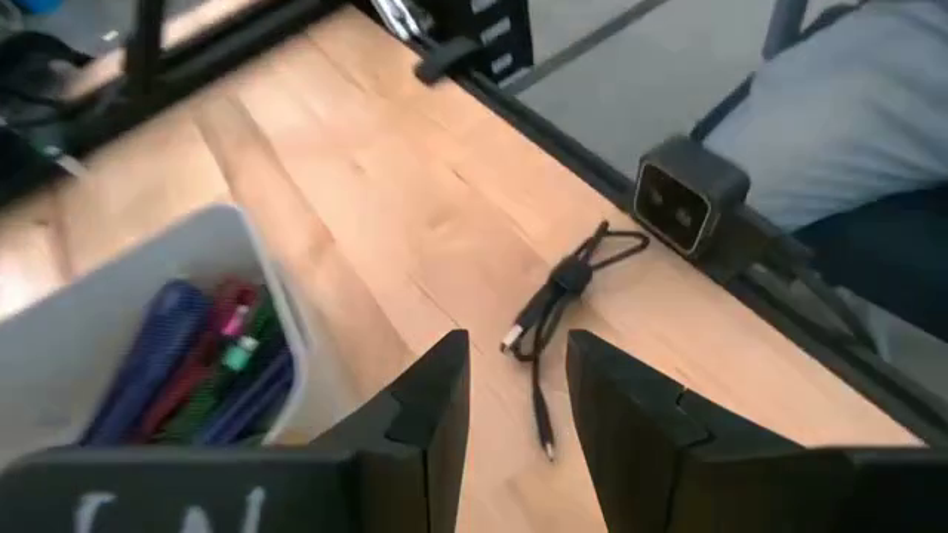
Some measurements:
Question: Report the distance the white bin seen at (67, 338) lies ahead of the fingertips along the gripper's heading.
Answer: The forward offset of the white bin seen at (67, 338) from the gripper's fingertips along the tool axis is 12.4 centimetres.

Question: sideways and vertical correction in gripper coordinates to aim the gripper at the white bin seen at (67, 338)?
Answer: To line the gripper up with the white bin seen at (67, 338) in its own frame, it should move 22.5 centimetres to the left and 6.2 centimetres down.

